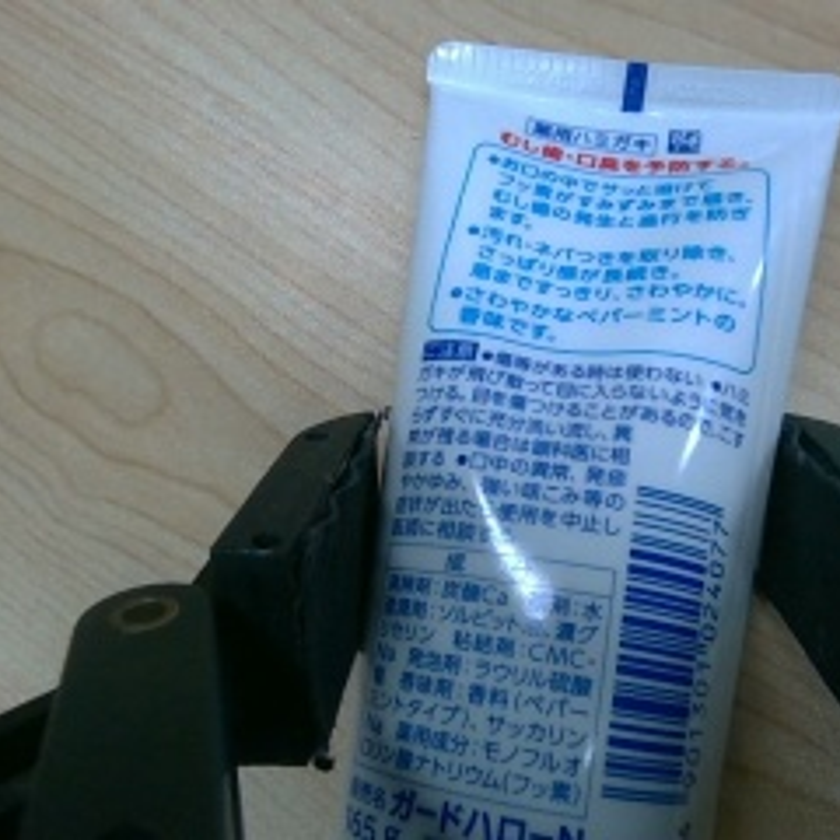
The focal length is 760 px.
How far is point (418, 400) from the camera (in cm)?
8.7
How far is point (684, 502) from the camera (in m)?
0.09
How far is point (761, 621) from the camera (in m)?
0.11
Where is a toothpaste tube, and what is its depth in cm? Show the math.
Pixel: (593, 435)
Edge pixels: (389, 434), (768, 477)
Size in pixels = √((768 - 389)² + (477 - 434)²) = 381 px
Real size ≈ 4.1 cm
Distance = focal length × real size / size in pixels = 760 × 4.1 / 381 = 8.2 cm
